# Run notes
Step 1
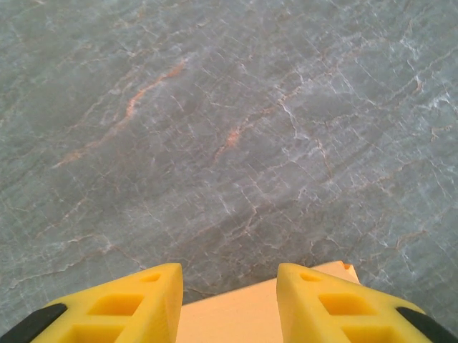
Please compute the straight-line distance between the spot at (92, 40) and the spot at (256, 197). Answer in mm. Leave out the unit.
258
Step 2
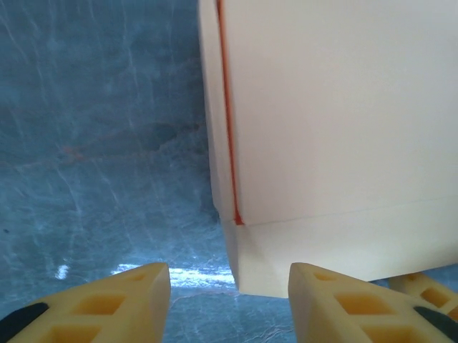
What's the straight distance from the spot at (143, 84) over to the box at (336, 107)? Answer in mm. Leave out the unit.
102
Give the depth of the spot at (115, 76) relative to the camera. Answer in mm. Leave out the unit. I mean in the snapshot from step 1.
306
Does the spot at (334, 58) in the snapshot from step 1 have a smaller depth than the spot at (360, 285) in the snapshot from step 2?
No
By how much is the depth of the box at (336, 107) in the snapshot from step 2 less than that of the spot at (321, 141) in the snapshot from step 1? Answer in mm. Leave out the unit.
169
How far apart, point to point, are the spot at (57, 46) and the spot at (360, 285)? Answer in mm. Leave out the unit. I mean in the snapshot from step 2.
169
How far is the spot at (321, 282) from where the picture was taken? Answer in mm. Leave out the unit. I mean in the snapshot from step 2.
75
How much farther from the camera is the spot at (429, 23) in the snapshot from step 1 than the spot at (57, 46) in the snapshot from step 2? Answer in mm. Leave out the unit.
154
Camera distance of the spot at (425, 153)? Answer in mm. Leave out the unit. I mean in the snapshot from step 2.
118
